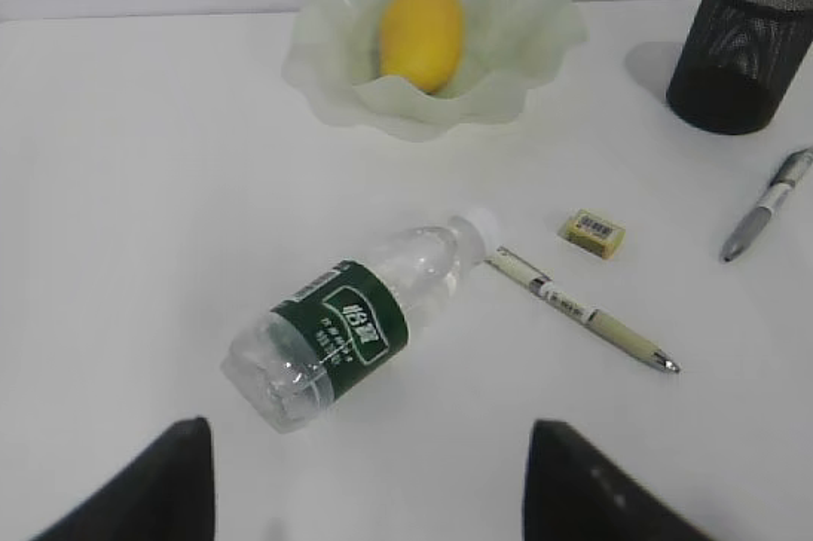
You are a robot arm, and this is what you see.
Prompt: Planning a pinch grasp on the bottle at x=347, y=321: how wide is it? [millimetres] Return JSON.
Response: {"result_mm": 55}

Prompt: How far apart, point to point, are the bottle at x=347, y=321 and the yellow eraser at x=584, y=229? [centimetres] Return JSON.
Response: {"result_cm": 19.0}

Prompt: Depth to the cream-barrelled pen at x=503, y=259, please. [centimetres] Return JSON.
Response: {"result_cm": 46.1}

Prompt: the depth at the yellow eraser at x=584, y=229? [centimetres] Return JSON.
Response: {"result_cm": 46.9}

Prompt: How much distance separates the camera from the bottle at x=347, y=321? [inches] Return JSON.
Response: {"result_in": 14.5}

